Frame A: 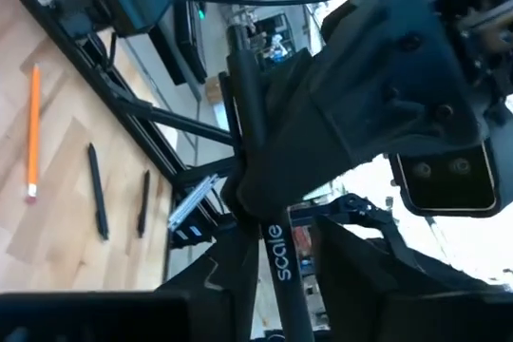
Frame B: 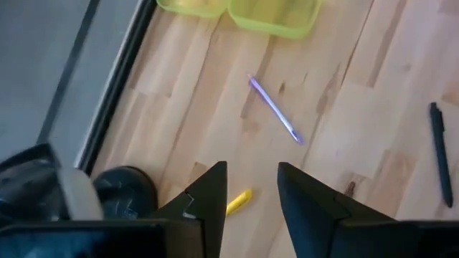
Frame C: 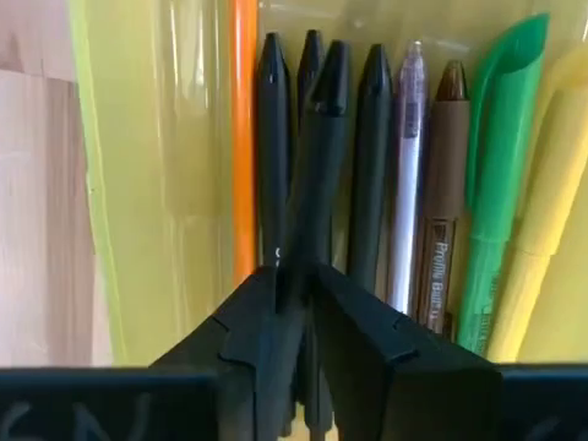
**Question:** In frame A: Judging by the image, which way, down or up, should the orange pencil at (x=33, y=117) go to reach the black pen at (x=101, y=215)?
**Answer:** down

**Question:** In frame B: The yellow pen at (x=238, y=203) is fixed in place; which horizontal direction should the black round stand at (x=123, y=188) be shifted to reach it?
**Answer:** right

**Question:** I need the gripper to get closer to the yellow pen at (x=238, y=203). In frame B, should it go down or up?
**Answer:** down

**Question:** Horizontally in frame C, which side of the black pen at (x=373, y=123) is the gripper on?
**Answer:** left

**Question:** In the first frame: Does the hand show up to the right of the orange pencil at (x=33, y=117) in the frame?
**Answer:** yes

